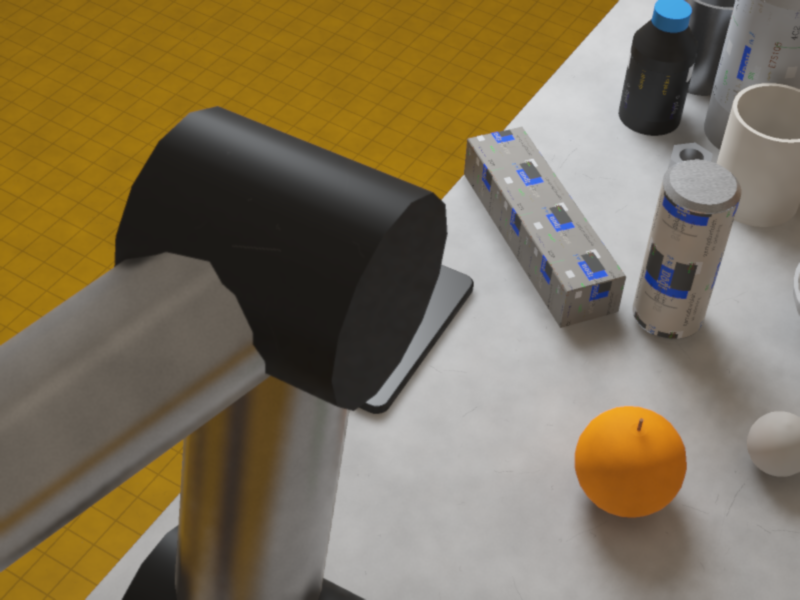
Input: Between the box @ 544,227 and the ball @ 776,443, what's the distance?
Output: 24.0 cm
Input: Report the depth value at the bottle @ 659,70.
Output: 110.4 cm
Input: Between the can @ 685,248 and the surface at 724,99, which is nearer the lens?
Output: the can @ 685,248
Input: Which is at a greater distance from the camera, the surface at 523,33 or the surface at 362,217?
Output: the surface at 523,33
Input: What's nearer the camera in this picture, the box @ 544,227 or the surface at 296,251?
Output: the surface at 296,251
